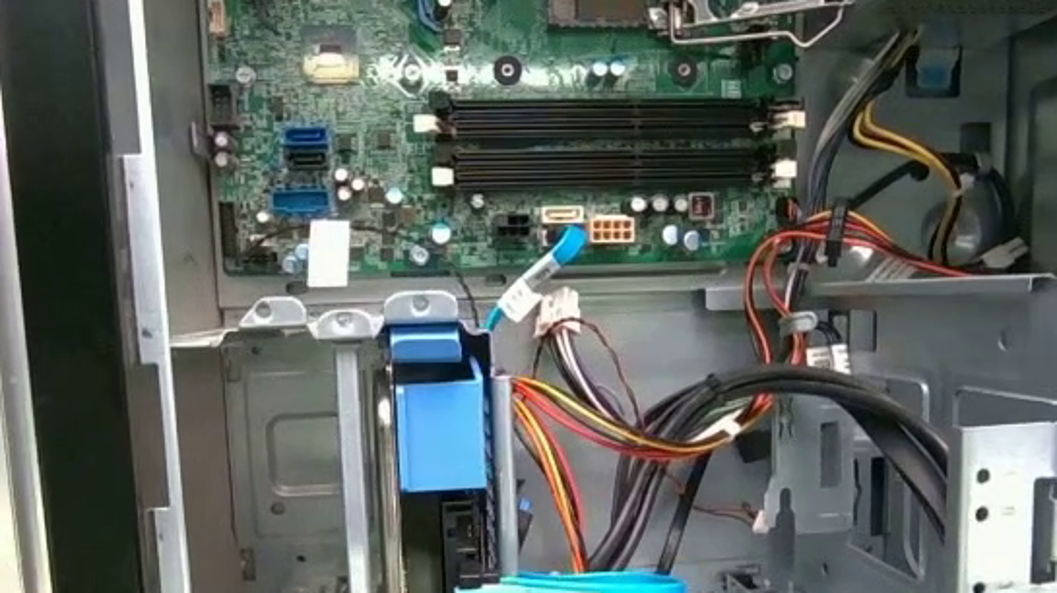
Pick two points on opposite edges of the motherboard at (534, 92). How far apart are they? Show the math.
Real size ≈ 24.1 cm
Endpoints: (208, 92), (792, 92)
Apparent size = 792 − 208 = 584 px
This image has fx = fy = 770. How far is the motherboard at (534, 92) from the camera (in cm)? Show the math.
Depth = focal length × real size ÷ apparent size = 770 × 24.1 ÷ 584 = 31.8 cm
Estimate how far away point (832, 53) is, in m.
0.337
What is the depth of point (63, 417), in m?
0.158
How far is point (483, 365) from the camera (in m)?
0.195
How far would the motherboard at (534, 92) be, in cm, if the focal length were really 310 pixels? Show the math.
Depth = focal length × real size ÷ apparent size = 310 × 24.1 ÷ 584 = 12.8 cm
